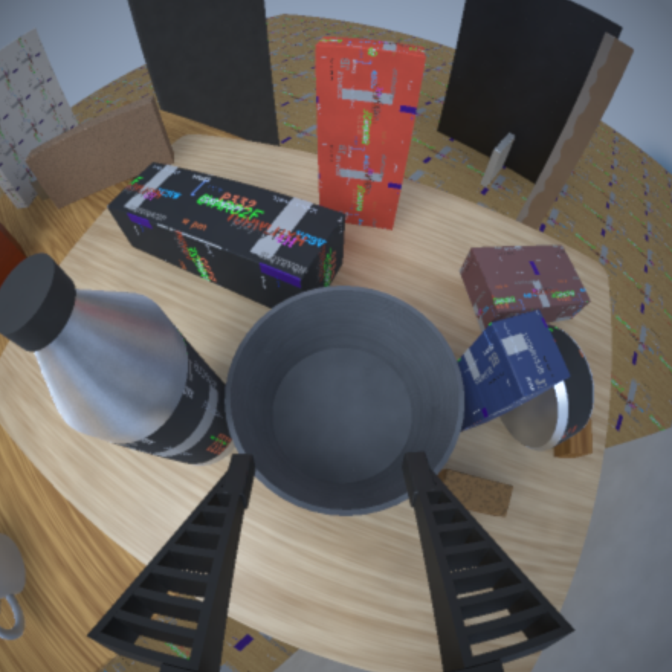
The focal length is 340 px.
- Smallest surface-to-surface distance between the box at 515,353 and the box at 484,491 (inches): 1 inch
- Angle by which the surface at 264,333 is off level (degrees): 76 degrees
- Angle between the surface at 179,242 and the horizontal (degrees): 90 degrees
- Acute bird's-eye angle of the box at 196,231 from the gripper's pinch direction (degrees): 27 degrees
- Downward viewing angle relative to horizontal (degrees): 64 degrees
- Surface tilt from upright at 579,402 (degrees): 58 degrees
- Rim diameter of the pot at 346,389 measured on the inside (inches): 5 inches
